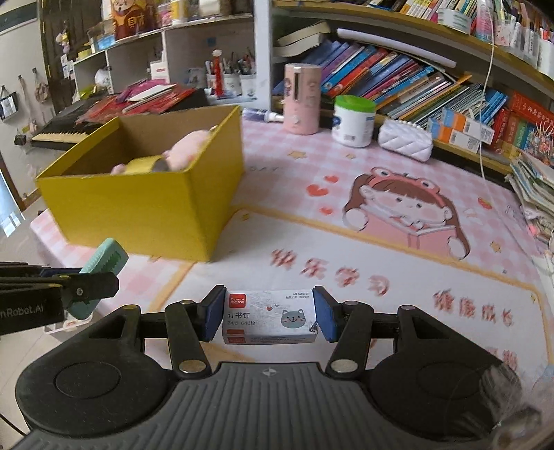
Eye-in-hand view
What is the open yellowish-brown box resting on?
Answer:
The patterned tabletop
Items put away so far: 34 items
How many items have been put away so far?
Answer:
34 items
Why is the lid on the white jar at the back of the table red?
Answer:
The lid on that white jar is actually green.
What depth would a depth sensor at the camera report for the spot at pixel column 447, row 190?
Answer:
41.4 centimetres
Report the depth value at the desk seen at column 398, row 277.
Answer:
27.0 centimetres
Camera distance of the spot seen at column 269, row 322?
Answer:
12.0 centimetres
How far would I have to move to get from the spot at pixel column 447, row 190 to the spot seen at column 269, row 322 in a straight line?
Answer:
47.4 centimetres
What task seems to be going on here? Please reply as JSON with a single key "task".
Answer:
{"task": "using a gripper to handle small items at a table with an open box"}
